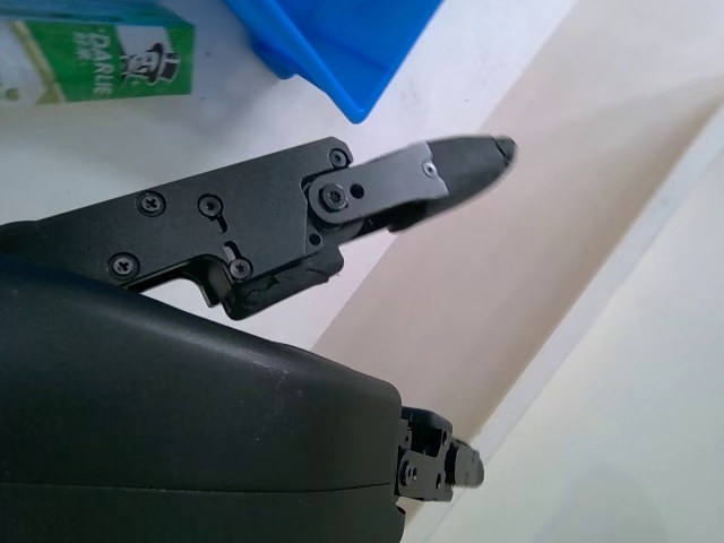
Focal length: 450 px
Question: Find the real distance, not the image one, between the point at (370, 149) and the green box at (103, 59).
[1] 0.16 m [2] 0.10 m [3] 0.28 m
Answer: 3

Question: Find the real distance, not the image one, between the point at (444, 293) and the point at (579, 256).
[1] 0.16 m [2] 0.29 m
Answer: 2

Question: Find the real distance, not the image one, between the point at (688, 65) and the point at (487, 250).
[1] 0.54 m [2] 0.88 m [3] 0.21 m [4] 0.33 m
Answer: 1

Question: Find the real distance, not the image one, between the point at (597, 231) and the point at (535, 251).
[1] 0.19 m [2] 0.13 m [3] 0.09 m [4] 0.28 m
Answer: 2

